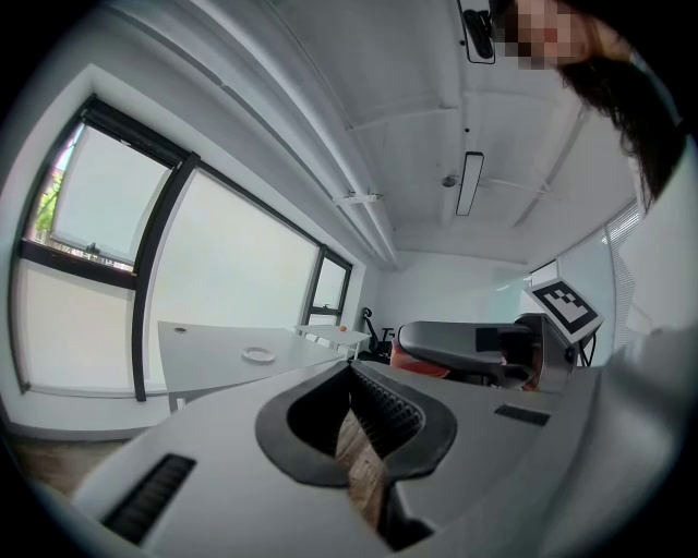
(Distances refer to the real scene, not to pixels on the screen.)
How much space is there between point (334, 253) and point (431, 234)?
233.8 centimetres

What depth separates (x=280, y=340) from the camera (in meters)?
0.95

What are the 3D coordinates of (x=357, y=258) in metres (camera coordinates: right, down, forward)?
(0.119, -0.290, 2.393)

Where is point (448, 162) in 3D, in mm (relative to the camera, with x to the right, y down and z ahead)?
(1383, -1610, 1804)

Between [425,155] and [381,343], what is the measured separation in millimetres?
3078

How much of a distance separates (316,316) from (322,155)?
1.84m

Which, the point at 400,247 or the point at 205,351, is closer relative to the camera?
the point at 205,351

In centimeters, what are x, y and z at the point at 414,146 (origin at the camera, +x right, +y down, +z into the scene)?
(86.0, -172.8, 172.7)

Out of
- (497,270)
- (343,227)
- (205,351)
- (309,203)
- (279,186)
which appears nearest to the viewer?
(205,351)

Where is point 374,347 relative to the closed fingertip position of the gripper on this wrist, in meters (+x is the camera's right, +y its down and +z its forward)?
(0.453, 1.188, 2.720)

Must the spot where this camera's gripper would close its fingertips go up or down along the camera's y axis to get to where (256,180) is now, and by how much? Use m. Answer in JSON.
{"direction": "up", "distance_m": 0.730}

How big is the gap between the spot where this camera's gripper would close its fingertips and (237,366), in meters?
0.63

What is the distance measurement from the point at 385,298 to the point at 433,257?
4.504 feet

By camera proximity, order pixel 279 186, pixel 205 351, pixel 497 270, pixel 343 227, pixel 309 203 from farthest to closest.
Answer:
pixel 497 270, pixel 343 227, pixel 309 203, pixel 279 186, pixel 205 351

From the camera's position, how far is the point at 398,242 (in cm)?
357.0

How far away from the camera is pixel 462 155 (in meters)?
1.60

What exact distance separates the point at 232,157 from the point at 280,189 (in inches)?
16.01

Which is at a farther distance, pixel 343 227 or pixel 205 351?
pixel 343 227

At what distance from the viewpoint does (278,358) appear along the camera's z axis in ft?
2.25

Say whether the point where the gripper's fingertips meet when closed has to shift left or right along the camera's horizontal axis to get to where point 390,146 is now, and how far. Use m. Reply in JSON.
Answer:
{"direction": "right", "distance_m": 0.551}

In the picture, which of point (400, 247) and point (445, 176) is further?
point (400, 247)

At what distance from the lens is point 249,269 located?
1302mm

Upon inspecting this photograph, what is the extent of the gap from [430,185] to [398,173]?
570mm

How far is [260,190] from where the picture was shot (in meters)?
1.07

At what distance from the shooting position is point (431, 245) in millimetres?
3315

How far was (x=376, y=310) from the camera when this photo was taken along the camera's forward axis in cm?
347.6

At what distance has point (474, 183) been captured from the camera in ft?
4.96
